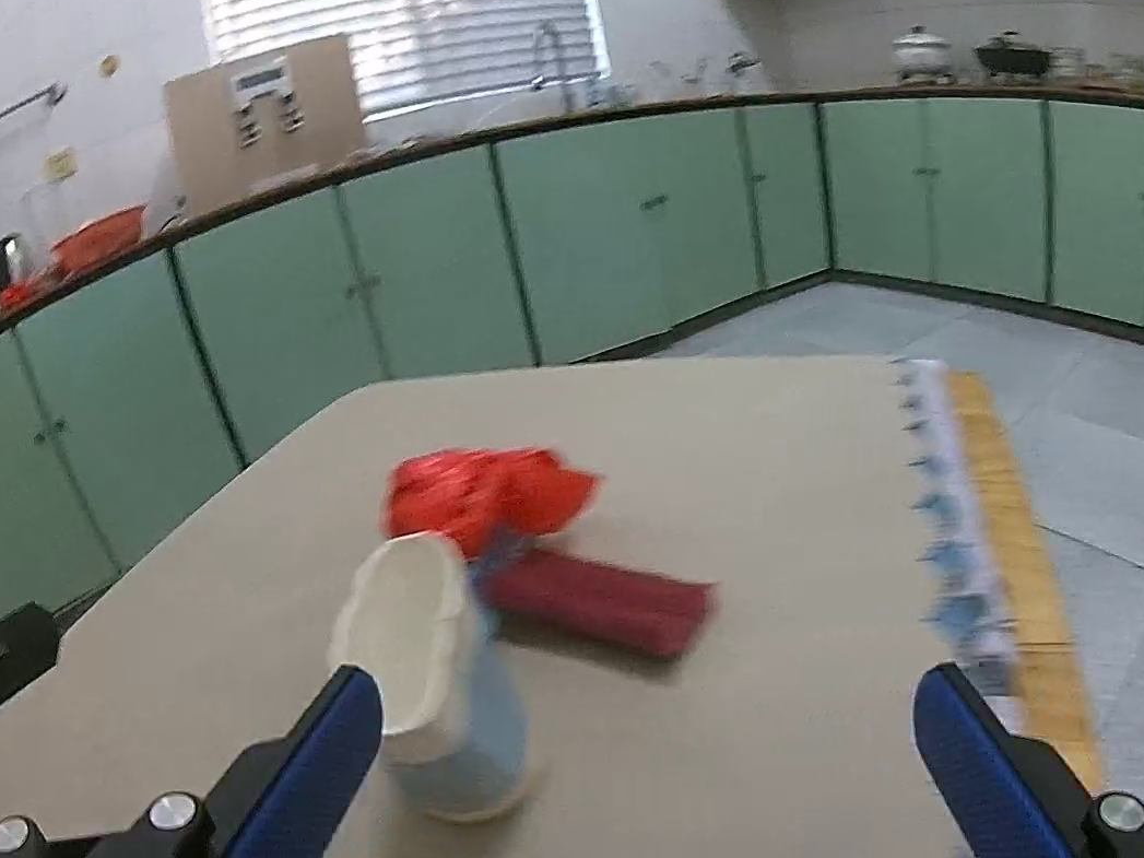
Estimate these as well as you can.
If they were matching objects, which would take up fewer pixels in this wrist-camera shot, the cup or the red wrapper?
the red wrapper
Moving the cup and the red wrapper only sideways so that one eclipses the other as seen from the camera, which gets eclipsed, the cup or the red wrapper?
the red wrapper
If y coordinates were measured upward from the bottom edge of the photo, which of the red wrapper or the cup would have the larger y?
the red wrapper
